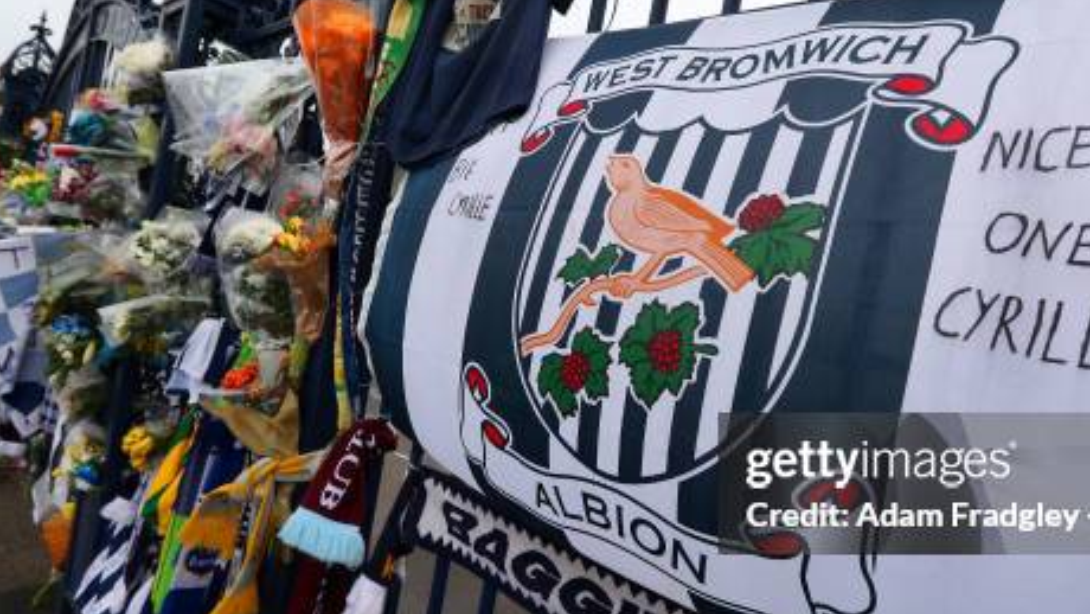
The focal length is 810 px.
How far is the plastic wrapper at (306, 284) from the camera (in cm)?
202.3
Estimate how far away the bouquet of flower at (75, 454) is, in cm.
314.6
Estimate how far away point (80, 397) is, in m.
3.172
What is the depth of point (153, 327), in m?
2.613
